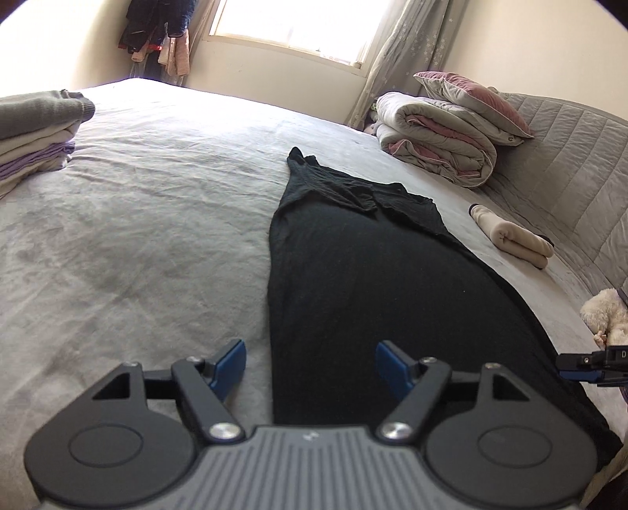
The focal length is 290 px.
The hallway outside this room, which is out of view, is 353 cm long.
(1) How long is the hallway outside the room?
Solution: 353 cm long
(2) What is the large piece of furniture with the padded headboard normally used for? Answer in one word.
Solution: Sleeping
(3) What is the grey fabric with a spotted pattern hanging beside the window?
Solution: It is a curtain.
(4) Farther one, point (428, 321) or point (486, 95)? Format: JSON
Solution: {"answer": "point (486, 95)"}
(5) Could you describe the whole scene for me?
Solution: A black garment is spread out on a large bed with a pale grey sheet, in front of a gripper with blue-tipped fingers. Folded clothes sit on the left, and a rolled-up quilt with a pillow on top rests near the padded headboard. Behind the bed there is a bright window with a patterned curtain, and some clothes are hanging in the corner.
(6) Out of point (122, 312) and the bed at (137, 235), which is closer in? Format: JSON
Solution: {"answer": "point (122, 312)"}
